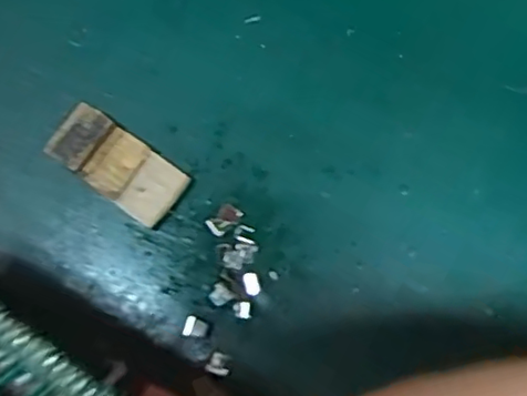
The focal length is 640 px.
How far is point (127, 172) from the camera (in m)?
0.179
